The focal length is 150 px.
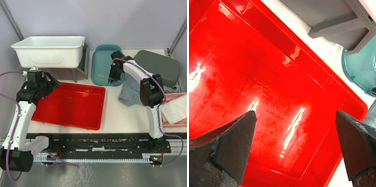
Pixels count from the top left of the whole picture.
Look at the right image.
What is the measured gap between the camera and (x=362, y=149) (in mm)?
84

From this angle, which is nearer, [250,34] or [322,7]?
[322,7]

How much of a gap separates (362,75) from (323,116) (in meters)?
0.185

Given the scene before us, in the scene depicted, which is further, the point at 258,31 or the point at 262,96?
the point at 262,96

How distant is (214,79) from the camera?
0.986ft

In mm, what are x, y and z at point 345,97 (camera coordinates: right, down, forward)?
(169, 10, 394)

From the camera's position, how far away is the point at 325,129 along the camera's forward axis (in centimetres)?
43.2

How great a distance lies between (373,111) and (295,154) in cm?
30.6

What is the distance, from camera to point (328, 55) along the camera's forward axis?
40.1 cm

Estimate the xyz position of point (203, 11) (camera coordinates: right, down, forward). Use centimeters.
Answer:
(-13.6, -14.2, 27.6)

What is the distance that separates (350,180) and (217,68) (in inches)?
11.07

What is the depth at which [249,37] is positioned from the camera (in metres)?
0.311

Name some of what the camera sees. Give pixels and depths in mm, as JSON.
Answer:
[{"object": "stand", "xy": [338, 23], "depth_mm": 268}, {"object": "tray floor", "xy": [248, 78], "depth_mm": 324}]

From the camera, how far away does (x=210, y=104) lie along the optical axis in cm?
30.4

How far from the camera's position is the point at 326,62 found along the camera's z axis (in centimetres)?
40.1

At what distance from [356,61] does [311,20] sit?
19.8cm

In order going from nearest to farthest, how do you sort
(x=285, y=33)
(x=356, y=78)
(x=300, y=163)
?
(x=285, y=33) → (x=300, y=163) → (x=356, y=78)

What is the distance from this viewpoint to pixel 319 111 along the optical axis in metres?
0.412
